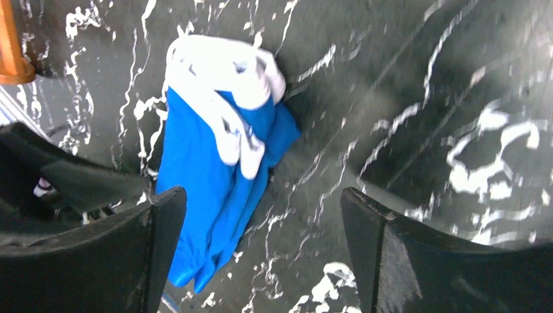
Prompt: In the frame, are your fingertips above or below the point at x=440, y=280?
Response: above

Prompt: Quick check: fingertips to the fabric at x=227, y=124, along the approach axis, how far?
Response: 40 millimetres

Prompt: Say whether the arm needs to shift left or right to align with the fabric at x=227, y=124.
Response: left

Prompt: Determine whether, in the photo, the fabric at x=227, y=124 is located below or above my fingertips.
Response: above

